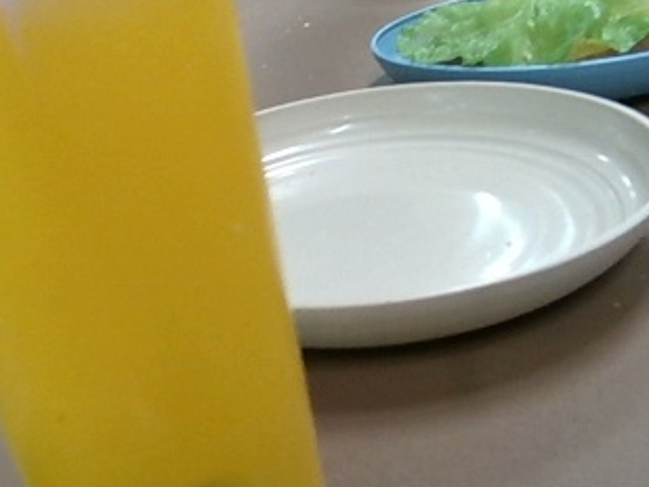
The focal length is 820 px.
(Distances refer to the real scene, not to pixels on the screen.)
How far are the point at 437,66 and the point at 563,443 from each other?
0.820 feet

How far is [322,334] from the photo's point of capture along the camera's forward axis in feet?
0.71

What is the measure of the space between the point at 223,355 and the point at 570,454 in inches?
4.60

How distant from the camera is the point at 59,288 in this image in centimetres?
8.8

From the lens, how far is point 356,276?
0.27 meters

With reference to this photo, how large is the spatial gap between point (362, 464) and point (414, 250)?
0.323 ft

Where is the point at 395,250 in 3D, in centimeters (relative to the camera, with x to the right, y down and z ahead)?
(2.3, 0.3, 27.8)

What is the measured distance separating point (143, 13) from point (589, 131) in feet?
0.88

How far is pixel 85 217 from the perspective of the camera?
8.5cm

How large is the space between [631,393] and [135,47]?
16.7 centimetres

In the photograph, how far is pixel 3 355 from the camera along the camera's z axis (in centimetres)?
9.5

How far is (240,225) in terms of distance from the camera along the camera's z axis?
0.10 m

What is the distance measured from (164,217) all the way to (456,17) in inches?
15.25

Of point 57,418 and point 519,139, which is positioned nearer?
point 57,418

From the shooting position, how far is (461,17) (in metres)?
0.45

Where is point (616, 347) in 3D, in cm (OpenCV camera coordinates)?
(7.6, 2.8, 22.5)

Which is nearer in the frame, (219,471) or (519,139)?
(219,471)

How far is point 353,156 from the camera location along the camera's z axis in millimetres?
358

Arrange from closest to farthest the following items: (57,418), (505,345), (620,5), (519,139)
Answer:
(57,418), (505,345), (519,139), (620,5)

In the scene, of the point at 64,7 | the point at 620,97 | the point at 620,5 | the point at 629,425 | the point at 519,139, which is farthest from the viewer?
the point at 620,5

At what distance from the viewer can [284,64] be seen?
56.9cm

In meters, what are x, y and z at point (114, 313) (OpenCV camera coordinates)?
(-0.024, 0.008, 0.092)

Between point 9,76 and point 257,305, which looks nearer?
point 9,76
